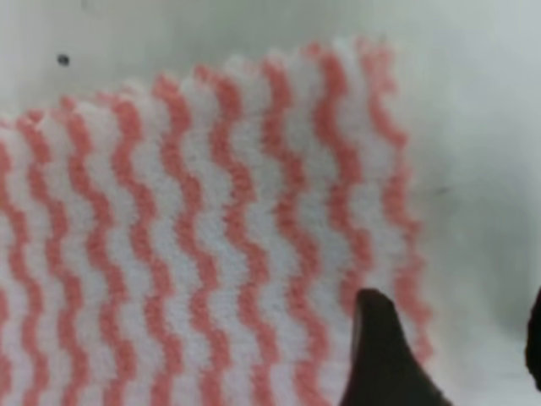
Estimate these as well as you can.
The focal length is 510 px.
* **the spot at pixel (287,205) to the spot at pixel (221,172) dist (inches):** 0.8
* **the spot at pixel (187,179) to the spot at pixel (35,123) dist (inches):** 1.9
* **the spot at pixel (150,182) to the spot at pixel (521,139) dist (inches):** 3.6
